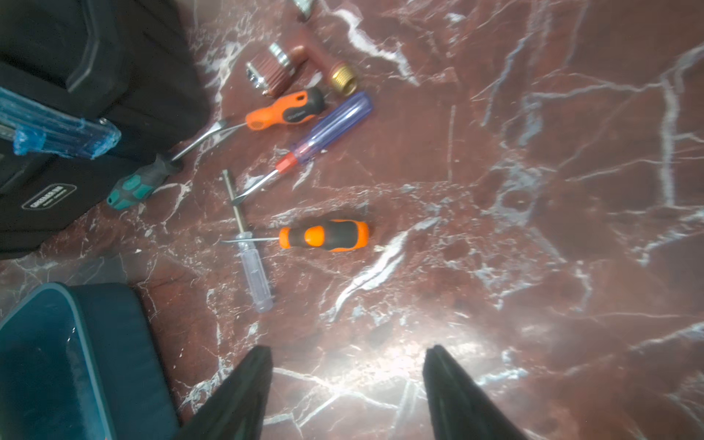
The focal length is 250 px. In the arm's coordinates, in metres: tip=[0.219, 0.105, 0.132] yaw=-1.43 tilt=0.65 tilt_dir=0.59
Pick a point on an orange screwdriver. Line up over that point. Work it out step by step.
Orange screwdriver: at (336, 235)
Spot straight below the gripper: (392, 297)
Offset right in the picture ≈ -0.043 m
Offset up in the picture ≈ 0.048 m
Picture right, in the arm's axes = (cos(yaw), sin(yaw)) = (cos(-1.43), sin(-1.43)) = (0.140, -0.990)
Picture up, in the arm's axes = (-sin(yaw), cos(yaw)) = (0.990, 0.140)
Move = offset right × picture right + offset up × picture up = -0.043 × (0.140, -0.990) + 0.048 × (0.990, 0.140) = (0.042, 0.049) m
Goal = tip + move = (0.219, 0.105) + (0.042, 0.049) = (0.261, 0.154) m
Distance to move = √(0.042² + 0.049²) = 0.065 m
Already lined up (within 0.02 m)? 0.065 ≥ 0.02, so no
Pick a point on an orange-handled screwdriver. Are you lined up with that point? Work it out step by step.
Orange-handled screwdriver: at (294, 109)
Spot straight below the gripper: (392, 297)
Offset right in the picture ≈ -0.082 m
Offset up in the picture ≈ 0.155 m
Picture right, in the arm's axes = (cos(yaw), sin(yaw)) = (cos(-1.43), sin(-1.43)) = (0.140, -0.990)
Picture up, in the arm's axes = (-sin(yaw), cos(yaw)) = (0.990, 0.140)
Move = offset right × picture right + offset up × picture up = -0.082 × (0.140, -0.990) + 0.155 × (0.990, 0.140) = (0.142, 0.103) m
Goal = tip + move = (0.219, 0.105) + (0.142, 0.103) = (0.361, 0.208) m
Distance to move = √(0.142² + 0.103²) = 0.175 m
Lined up (within 0.02 m)? 0.175 ≥ 0.02, so no
